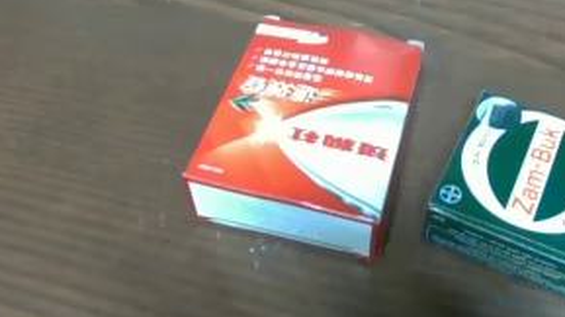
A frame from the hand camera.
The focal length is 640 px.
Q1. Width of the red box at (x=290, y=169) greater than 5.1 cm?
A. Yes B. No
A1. A

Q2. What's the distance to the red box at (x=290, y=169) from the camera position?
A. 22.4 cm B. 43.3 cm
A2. A

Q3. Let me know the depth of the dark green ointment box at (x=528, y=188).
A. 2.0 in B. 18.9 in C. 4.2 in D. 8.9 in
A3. D

